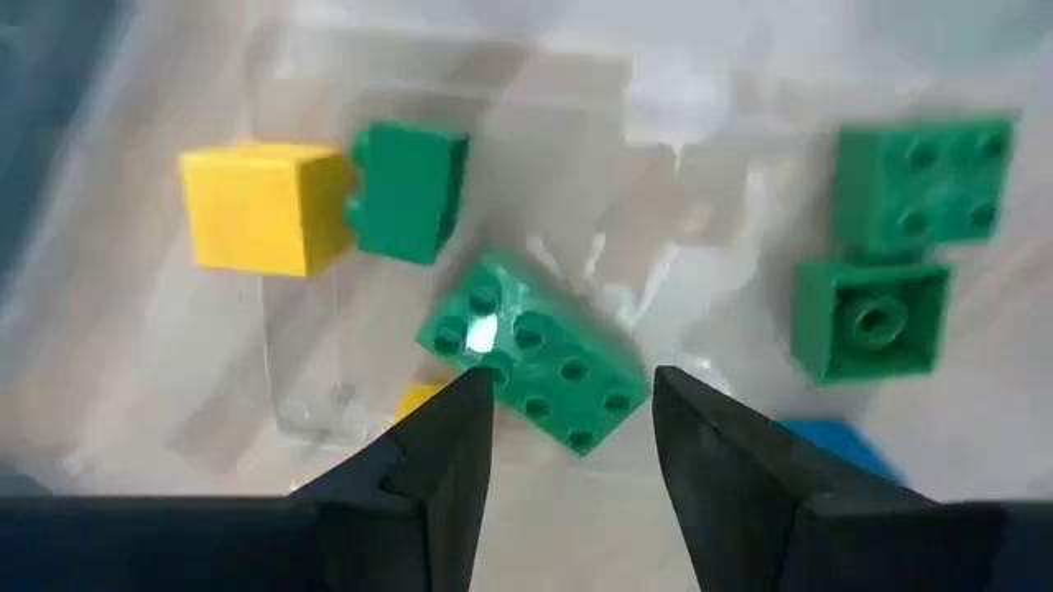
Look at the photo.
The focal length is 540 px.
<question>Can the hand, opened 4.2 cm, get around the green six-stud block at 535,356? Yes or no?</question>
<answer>no</answer>
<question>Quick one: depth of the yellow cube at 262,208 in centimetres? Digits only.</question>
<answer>12.4</answer>
